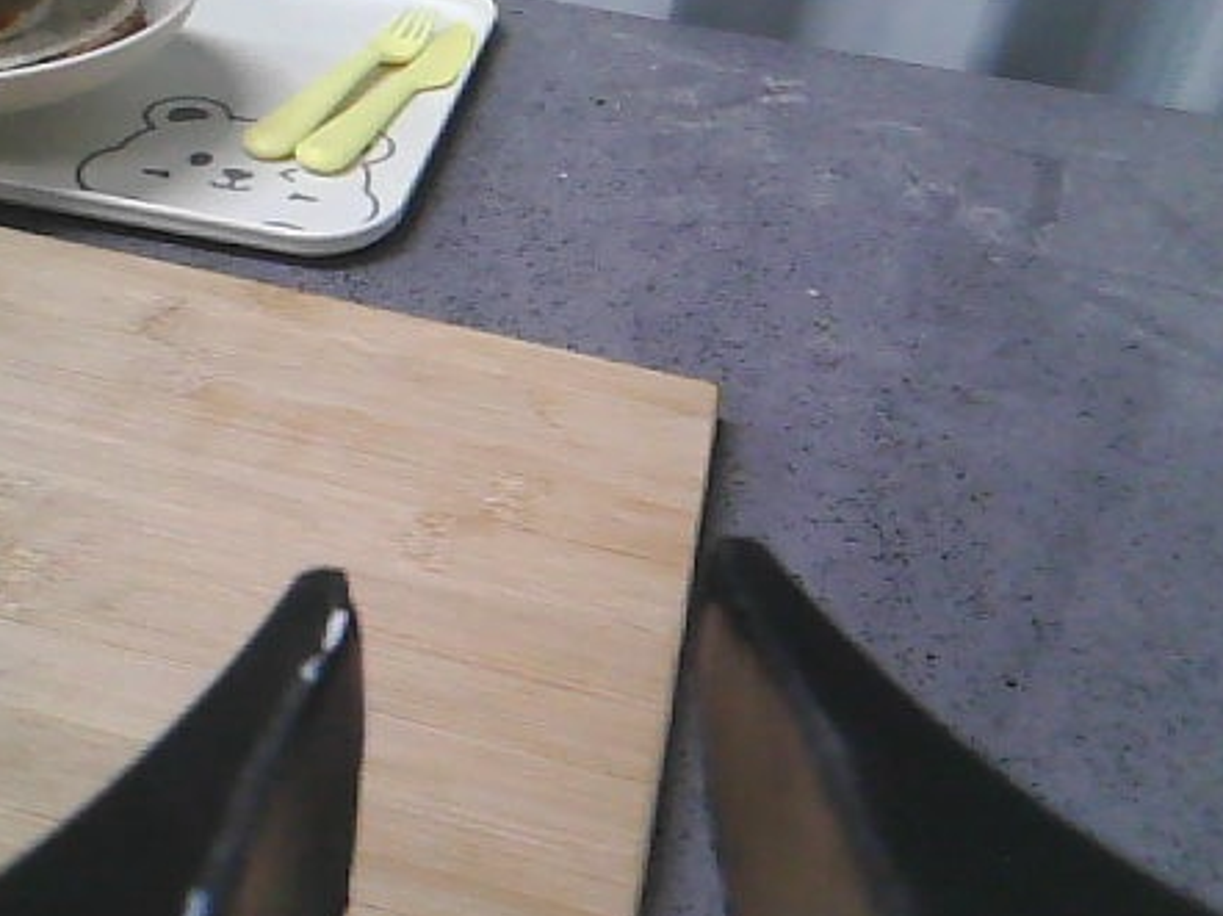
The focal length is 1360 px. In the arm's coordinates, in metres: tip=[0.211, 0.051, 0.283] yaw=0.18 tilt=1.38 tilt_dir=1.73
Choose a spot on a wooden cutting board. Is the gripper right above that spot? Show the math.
Wooden cutting board: pixel (139, 513)
Where the gripper would land: below the image
Error right in the image ≈ -0.088 m
Error up in the image ≈ 0.186 m
Image right, in the arm's axes = (cos(yaw), sin(yaw)) = (cos(0.18), sin(0.18)) = (0.984, 0.179)
Image up, in the arm's axes = (-sin(yaw), cos(yaw)) = (-0.179, 0.984)
Move = error right · image right + error up · image up = -0.088 · (0.984, 0.179) + 0.186 · (-0.179, 0.984) = (-0.120, 0.167) m
Target = tip + move = (0.211, 0.051) + (-0.120, 0.167) = (0.091, 0.218) m
Length of the move = √((-0.120)² + 0.167²) = 0.206 m
Lined up (within 0.02 m)? 0.206 ≥ 0.02, so no
